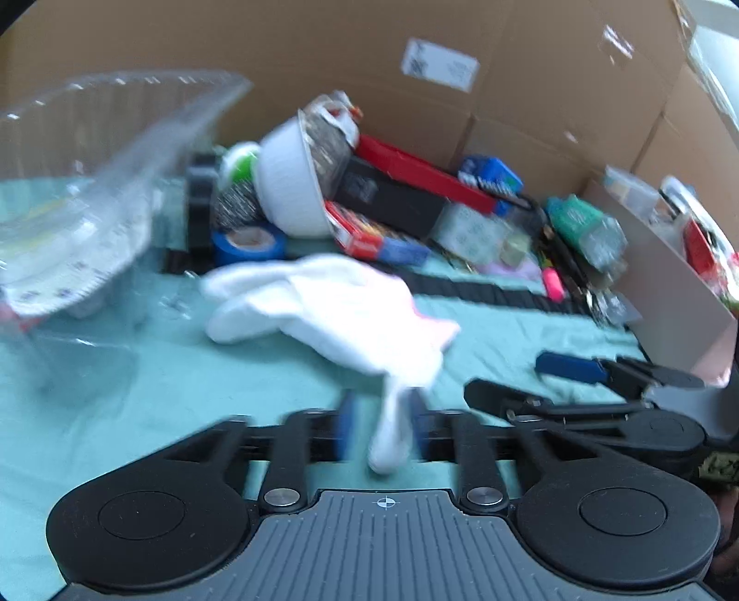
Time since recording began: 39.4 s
How much farther than the spot at (442, 225) is the spot at (632, 170) from the camera? In mm, please. Tell me briefly.
Approximately 116 millimetres.
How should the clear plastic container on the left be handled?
Hold it gently by its sides, since thin plastic can bend or crack if squeezed hard.
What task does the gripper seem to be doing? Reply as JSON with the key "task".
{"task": "picking up a white glove from the teal cloth"}
Given the spot at (606, 346) and the white work glove at (333, 310), return the one closer to the camera. Reply in plain English.
The white work glove at (333, 310), by the look of it.
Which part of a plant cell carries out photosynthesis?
The chloroplast
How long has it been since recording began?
It has been 39.4 seconds since recording began.
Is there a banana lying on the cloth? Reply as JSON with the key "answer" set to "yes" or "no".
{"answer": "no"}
